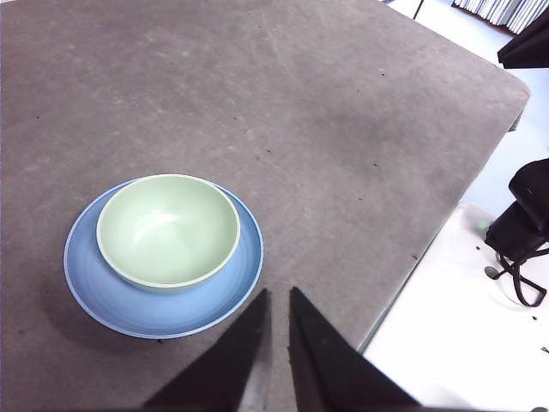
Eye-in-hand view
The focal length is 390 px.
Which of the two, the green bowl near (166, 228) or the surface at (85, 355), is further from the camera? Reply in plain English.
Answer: The green bowl near (166, 228) is the farther one.
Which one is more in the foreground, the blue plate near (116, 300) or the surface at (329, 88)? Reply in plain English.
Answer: The blue plate near (116, 300) is closer to the camera.
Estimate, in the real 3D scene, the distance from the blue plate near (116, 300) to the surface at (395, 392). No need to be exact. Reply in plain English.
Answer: About 37 cm.
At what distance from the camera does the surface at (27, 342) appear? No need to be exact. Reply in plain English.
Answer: 36 cm.
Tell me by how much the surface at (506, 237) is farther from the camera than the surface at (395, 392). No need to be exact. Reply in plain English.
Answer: 43 cm farther.
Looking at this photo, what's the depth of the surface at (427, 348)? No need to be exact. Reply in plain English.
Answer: Roughly 43 cm from the viewpoint.
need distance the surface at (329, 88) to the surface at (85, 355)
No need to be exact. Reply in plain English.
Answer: Looks like 56 cm.
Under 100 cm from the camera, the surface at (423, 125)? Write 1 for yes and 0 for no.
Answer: 1
